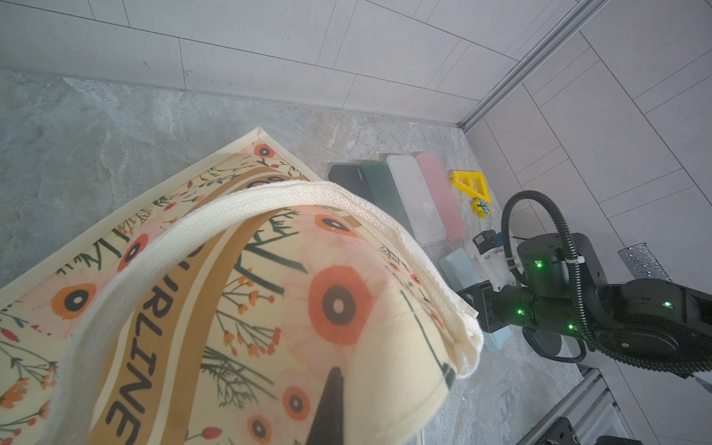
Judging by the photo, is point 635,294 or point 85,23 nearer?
point 635,294

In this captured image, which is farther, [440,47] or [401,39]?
[440,47]

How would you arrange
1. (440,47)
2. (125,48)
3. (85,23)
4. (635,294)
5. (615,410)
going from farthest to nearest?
(615,410), (440,47), (125,48), (85,23), (635,294)

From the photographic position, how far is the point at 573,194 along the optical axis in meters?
0.621

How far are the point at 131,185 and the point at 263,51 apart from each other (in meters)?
0.295

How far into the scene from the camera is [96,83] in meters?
0.374

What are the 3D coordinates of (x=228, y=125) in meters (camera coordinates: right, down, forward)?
(-0.210, -0.175, 0.441)

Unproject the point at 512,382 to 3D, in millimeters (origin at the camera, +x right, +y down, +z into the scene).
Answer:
(331, 282, 496)

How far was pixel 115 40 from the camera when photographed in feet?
1.175

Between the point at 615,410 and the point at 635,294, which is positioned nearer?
the point at 635,294

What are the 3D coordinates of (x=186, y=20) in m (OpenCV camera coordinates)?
(-0.236, -0.290, 0.365)

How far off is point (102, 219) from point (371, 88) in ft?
1.778

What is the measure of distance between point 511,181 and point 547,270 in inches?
20.69

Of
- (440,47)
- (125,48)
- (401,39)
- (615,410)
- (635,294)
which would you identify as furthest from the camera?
(615,410)

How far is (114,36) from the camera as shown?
353 mm

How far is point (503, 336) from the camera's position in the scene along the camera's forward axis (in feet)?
1.694

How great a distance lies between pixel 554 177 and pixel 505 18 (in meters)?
0.376

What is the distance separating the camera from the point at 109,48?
0.363 metres

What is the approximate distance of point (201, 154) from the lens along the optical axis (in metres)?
0.399

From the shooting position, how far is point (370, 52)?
1.641ft

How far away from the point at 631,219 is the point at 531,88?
0.378 meters

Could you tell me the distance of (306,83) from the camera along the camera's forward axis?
1.680ft

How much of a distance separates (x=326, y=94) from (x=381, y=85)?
5.17 inches
